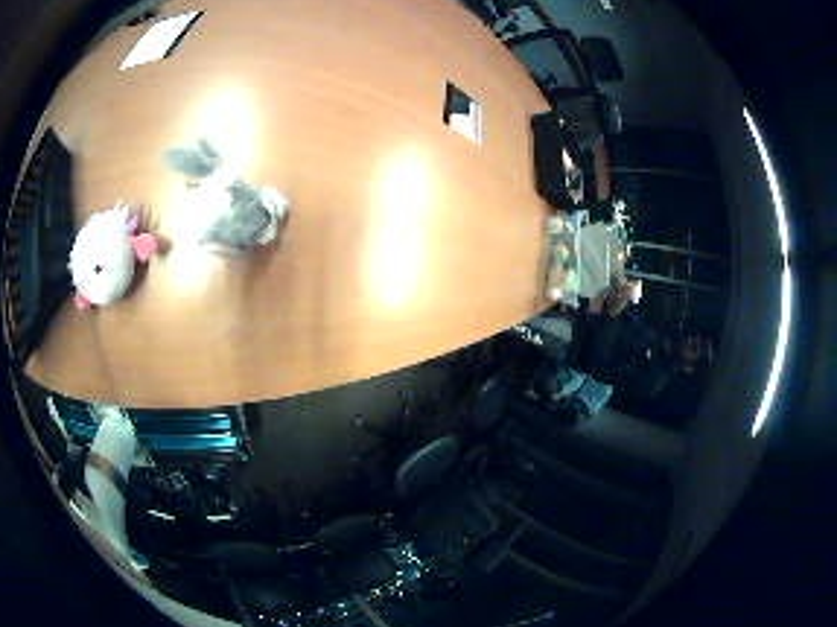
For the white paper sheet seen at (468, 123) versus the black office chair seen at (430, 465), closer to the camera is the white paper sheet.
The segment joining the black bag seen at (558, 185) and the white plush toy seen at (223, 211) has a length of one thousand fifty-two millimetres.
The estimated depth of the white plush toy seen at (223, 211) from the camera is two hundred three millimetres.
